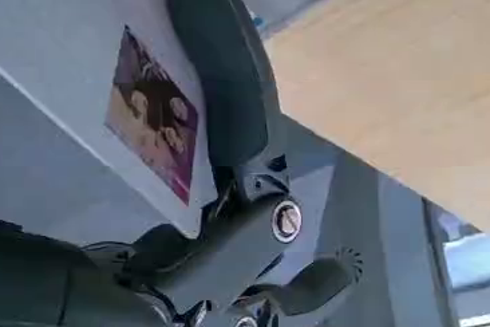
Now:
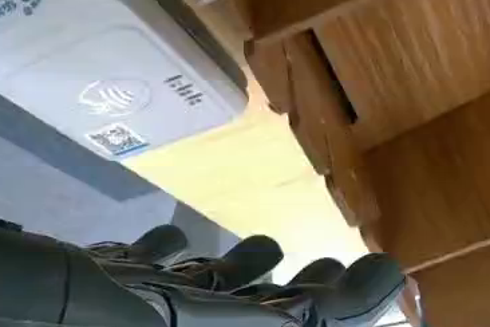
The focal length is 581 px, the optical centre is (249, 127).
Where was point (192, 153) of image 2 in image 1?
[335, 55]
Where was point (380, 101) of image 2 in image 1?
out of view
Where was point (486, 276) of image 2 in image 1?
out of view
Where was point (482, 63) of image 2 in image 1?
out of view
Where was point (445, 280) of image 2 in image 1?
out of view
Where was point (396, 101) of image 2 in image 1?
out of view
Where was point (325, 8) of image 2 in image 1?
out of view
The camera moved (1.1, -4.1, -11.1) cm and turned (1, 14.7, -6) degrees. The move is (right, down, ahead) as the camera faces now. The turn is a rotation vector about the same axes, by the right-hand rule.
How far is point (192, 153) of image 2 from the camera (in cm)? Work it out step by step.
Match in image 1: (335, 55)
Lens distortion: small
Corrected for the turn = (335, 55) rotated by (-1, -14.7, 6) degrees = (192, 67)
Disparity in y = 67 - 153 = -86 px
Pixels from centre = 67 - 127 = -60 px
Depth = (focal length · move down - pixels from centre · move ahead) / disparity = (581 · (-4.1) - (-60) · (-11.1)) / (-86) = (-2382.1 - 666) / (-86) = -3048.1 / (-86) = 35.4 cm
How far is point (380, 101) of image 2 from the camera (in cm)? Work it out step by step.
Match in image 1: out of view, so can't triangulate
Depth by eye ≈ 21.5 cm
